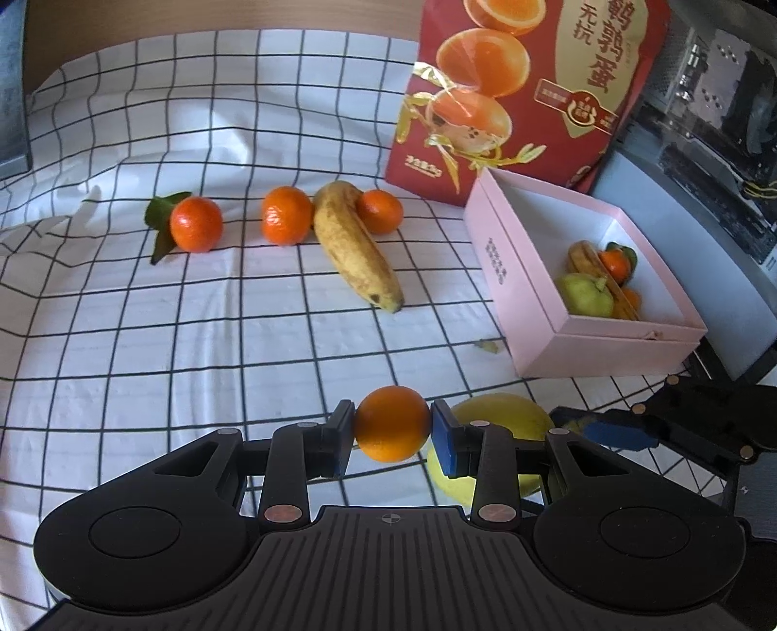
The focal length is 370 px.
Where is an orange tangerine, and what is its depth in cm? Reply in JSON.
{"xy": [391, 423], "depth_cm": 13.9}
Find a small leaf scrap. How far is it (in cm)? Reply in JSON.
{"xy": [487, 345], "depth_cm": 25.9}
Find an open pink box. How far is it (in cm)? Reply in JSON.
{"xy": [529, 296], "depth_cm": 24.2}
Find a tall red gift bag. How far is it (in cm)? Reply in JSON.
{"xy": [524, 88], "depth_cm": 28.0}
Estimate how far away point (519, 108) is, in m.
0.295
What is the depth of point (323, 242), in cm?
26.6
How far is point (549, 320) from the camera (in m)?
0.220
